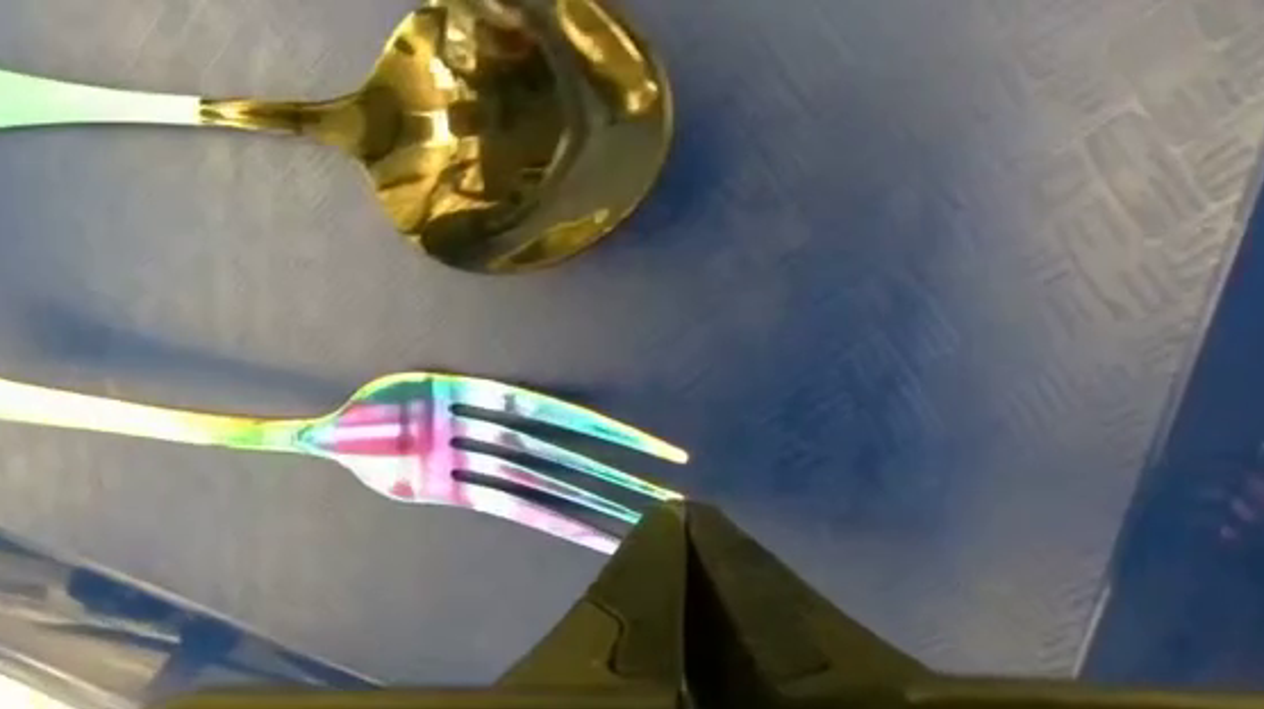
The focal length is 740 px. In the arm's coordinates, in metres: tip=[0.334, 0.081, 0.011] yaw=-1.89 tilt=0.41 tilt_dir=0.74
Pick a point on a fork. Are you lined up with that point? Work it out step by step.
Fork: at (462, 446)
Spot straight below the gripper: (705, 501)
Gap right in the picture ≈ -0.042 m
Gap up in the picture ≈ 0.009 m
Picture right, in the arm's axes = (cos(yaw), sin(yaw)) = (cos(-1.89), sin(-1.89)) = (-0.314, -0.949)
Picture up, in the arm's axes = (-sin(yaw), cos(yaw)) = (0.949, -0.314)
Move = gap right * picture right + gap up * picture up = -0.042 * (-0.314, -0.949) + 0.009 * (0.949, -0.314) = (0.022, 0.037) m
Goal = tip + move = (0.334, 0.081) + (0.022, 0.037) = (0.356, 0.118) m
Length of the move = sqrt(0.022^2 + 0.037^2) = 0.043 m
Lined up (within 0.02 m)? 0.043 >= 0.02, so no
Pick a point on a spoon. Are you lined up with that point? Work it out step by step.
Spoon: at (508, 126)
Spot straight below the gripper: (705, 501)
Gap right in the picture ≈ -0.026 m
Gap up in the picture ≈ 0.060 m
Picture right, in the arm's axes = (cos(yaw), sin(yaw)) = (cos(-1.89), sin(-1.89)) = (-0.314, -0.949)
Picture up, in the arm's axes = (-sin(yaw), cos(yaw)) = (0.949, -0.314)
Move = gap right * picture right + gap up * picture up = -0.026 * (-0.314, -0.949) + 0.060 * (0.949, -0.314) = (0.065, 0.006) m
Goal = tip + move = (0.334, 0.081) + (0.065, 0.006) = (0.399, 0.087) m
Length of the move = sqrt(0.065^2 + 0.006^2) = 0.065 m
Lined up (within 0.02 m)? 0.065 >= 0.02, so no
